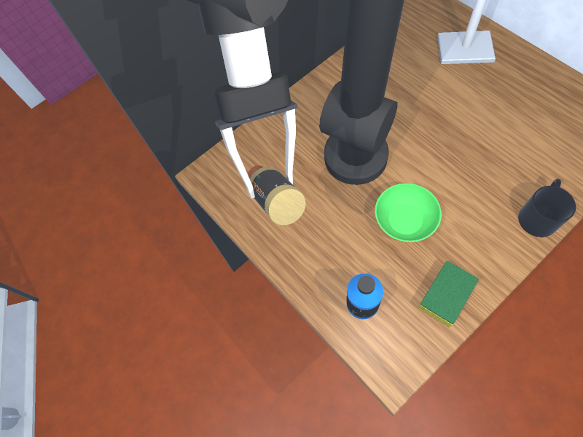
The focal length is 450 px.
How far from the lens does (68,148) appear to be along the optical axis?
6.681 feet

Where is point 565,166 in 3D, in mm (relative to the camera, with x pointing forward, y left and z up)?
(987, -597, 114)

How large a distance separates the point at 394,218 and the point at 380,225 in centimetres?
5.9

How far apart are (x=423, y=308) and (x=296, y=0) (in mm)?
682

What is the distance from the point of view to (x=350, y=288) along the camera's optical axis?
0.815 m

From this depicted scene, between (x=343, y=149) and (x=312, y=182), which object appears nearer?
(x=343, y=149)

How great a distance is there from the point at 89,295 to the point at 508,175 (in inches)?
59.19

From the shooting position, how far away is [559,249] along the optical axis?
5.367 feet

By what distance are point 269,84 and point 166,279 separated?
131.9 centimetres

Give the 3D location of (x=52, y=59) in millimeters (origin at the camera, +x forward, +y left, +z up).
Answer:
(2000, 1058, 704)

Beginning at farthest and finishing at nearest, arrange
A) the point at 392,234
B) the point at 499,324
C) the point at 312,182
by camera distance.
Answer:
the point at 499,324, the point at 312,182, the point at 392,234

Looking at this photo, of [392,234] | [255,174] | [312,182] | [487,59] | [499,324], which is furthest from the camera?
[499,324]

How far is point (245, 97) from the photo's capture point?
1.810ft

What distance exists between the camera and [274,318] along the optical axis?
162.8 centimetres

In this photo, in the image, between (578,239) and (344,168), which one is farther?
(578,239)

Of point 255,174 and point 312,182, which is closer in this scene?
point 255,174

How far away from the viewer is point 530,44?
3.724ft

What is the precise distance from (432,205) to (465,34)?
1.534ft

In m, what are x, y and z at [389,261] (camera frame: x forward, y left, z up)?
(0.935, -0.203, -0.088)

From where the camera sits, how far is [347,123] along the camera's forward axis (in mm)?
865

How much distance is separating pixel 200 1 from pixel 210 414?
1.366m

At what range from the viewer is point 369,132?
33.56 inches

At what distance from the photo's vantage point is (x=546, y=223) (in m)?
0.872
